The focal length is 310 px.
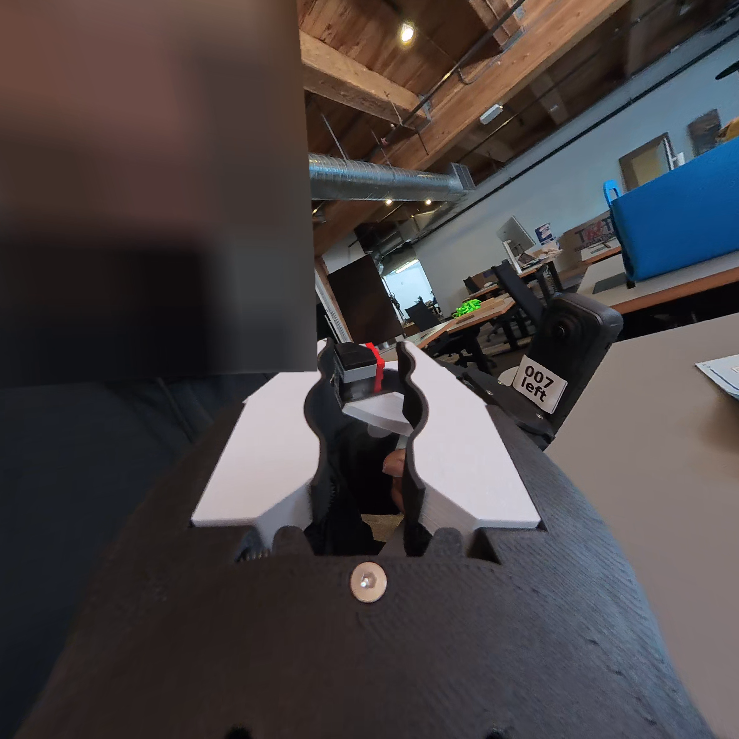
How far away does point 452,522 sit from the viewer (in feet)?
0.218

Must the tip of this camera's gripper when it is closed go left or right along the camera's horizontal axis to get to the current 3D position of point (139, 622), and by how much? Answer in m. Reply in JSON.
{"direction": "left", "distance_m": 0.034}

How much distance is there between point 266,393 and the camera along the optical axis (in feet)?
0.319

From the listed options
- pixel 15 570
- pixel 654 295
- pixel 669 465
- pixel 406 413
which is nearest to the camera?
pixel 406 413

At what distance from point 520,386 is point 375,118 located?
192.84 inches

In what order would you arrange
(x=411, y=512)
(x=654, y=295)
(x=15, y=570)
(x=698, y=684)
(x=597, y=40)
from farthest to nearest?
(x=597, y=40), (x=654, y=295), (x=15, y=570), (x=698, y=684), (x=411, y=512)

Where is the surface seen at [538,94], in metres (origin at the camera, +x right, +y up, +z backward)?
(2.524, 4.118, -4.636)

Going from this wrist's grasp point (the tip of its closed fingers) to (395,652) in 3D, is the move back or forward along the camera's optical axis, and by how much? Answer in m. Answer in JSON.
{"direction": "back", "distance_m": 0.110}

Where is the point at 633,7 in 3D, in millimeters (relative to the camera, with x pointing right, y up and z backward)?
(3150, 4327, -3702)

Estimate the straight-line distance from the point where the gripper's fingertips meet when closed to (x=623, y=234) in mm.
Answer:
1159

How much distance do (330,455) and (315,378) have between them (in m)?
0.297

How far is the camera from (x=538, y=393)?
0.236 m

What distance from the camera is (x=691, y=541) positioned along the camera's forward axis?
0.187m

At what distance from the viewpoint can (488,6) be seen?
287.9 cm

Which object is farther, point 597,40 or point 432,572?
point 597,40

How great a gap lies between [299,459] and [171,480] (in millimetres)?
28

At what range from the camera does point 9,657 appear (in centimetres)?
15.0

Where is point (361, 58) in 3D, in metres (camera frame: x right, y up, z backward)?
(-0.077, 3.187, -3.175)

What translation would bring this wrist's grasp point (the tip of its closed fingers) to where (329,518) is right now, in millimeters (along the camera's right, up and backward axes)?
(-39, -168, -166)

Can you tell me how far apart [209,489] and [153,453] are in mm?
206

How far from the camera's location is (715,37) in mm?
4437

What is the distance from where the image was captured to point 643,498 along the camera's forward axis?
0.228m

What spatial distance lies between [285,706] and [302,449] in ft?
0.151

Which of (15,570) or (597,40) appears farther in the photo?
(597,40)

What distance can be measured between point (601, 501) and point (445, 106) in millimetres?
5332

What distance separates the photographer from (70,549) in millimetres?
175

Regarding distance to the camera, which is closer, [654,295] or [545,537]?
[545,537]
